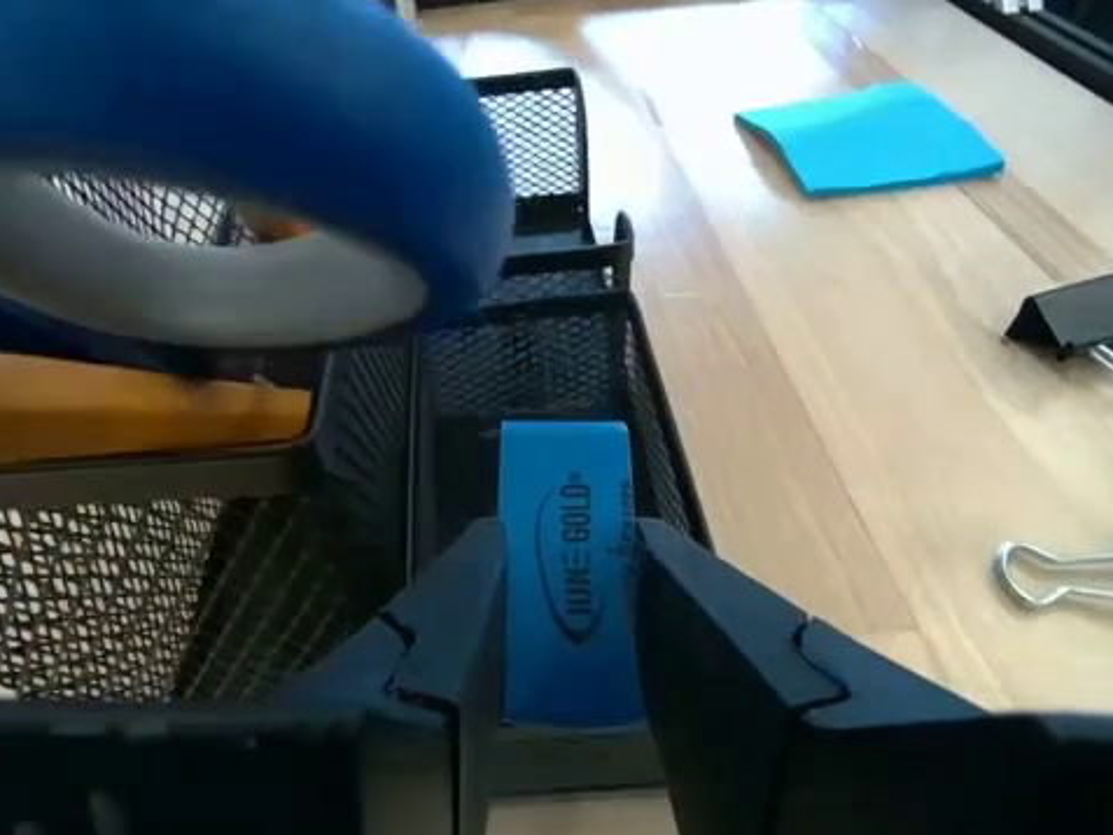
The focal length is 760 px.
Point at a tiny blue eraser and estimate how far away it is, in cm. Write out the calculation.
Pixel: (563, 563)
Opposite edges: (563, 421), (574, 726)
Span in the image = √((574 − 563)² + (726 − 421)²) = 305 px
True span ≈ 4.3 cm
Depth = focal length × true span / span in the image = 760 × 4.3 / 305 = 10.7 cm
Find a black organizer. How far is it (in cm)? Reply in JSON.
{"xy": [528, 397], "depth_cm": 18.8}
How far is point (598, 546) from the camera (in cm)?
10.1
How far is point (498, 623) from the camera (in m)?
0.084
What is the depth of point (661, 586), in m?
0.087
